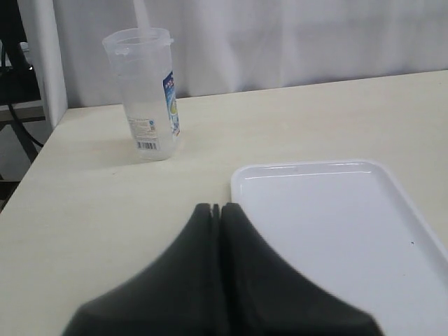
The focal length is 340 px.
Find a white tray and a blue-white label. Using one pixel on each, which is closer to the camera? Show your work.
White tray: at (339, 220), depth ≈ 37.4 cm
Blue-white label: at (169, 82), depth ≈ 45.6 cm
Compare the depths: 37.4 < 45.6
Answer: white tray
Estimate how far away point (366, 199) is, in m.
0.40
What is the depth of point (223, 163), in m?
0.48
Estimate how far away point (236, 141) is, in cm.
52.9
